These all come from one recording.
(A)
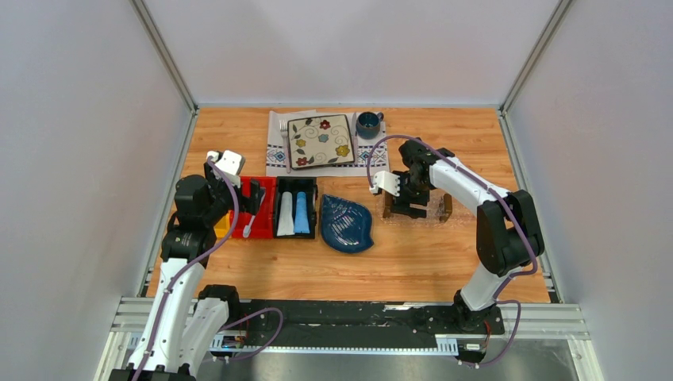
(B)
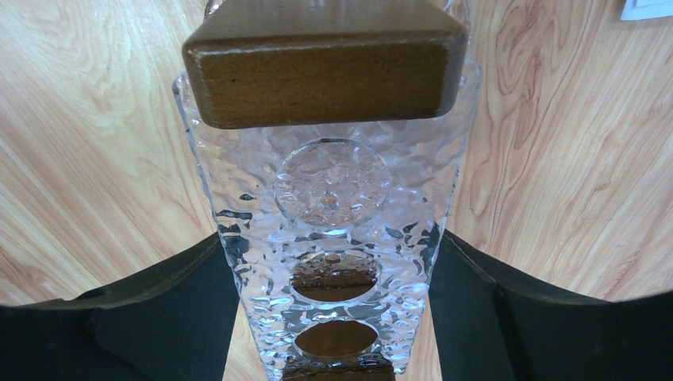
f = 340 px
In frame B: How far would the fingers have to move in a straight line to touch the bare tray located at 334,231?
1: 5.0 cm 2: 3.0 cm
1: 5.0 cm
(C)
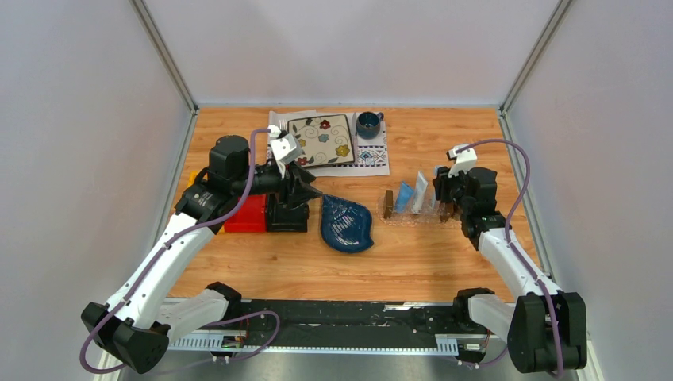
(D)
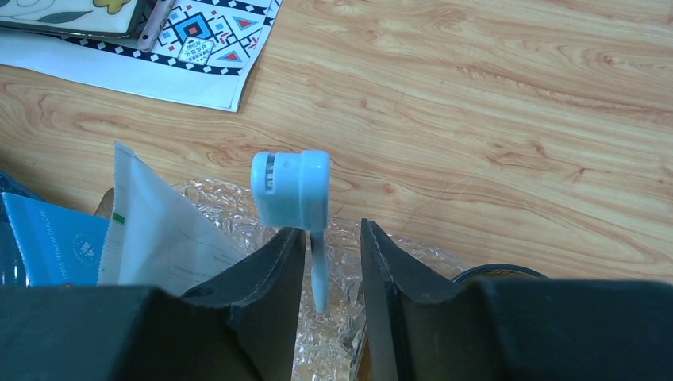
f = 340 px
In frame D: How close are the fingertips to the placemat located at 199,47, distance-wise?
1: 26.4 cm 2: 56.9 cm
1: 26.4 cm
